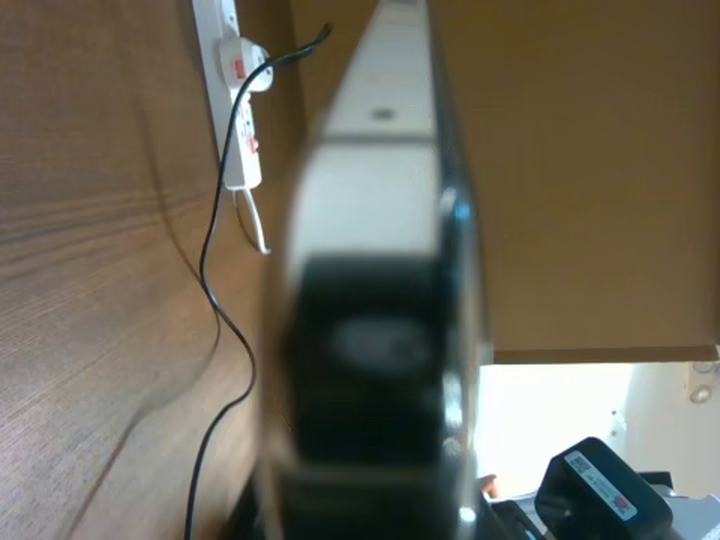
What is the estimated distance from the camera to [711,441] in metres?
2.492

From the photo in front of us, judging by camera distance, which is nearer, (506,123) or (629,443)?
(506,123)

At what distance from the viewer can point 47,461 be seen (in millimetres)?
292

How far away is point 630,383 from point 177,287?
2.688m

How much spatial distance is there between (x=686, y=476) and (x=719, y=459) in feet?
0.655

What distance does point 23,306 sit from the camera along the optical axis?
0.285 meters

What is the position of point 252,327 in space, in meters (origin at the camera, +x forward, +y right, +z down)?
(0.601, -0.127, 0.069)

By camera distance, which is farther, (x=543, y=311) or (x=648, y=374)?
(x=648, y=374)

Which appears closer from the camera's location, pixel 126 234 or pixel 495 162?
pixel 126 234

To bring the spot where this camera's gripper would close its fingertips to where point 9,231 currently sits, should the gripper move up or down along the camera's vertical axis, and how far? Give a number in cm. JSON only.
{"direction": "up", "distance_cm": 5.4}

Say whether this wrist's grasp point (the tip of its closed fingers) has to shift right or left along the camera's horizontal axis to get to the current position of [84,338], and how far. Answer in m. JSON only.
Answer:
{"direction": "left", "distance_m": 0.183}

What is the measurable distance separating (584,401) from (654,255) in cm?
200.7

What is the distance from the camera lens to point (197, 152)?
49.4 centimetres

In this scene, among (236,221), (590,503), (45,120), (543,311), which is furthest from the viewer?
(543,311)

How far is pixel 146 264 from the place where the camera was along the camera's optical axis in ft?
1.311

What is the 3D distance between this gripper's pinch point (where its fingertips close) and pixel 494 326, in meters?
0.879

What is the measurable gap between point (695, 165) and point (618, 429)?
2252 mm

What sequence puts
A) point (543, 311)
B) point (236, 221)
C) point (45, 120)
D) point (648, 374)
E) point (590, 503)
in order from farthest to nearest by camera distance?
point (648, 374) → point (543, 311) → point (236, 221) → point (45, 120) → point (590, 503)

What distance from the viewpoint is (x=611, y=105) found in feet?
2.583

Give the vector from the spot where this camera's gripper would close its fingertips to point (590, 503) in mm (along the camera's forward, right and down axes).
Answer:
(87, 81, 58)

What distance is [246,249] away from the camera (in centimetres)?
59.8

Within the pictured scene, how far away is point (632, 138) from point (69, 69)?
80.7cm

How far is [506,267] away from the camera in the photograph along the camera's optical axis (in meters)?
0.895

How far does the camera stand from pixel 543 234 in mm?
864

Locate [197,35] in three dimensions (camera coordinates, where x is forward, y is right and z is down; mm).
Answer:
(514, -165, -240)

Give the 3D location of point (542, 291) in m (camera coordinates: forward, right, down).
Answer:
(0.894, 0.346, 0.041)

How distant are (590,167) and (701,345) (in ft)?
1.353
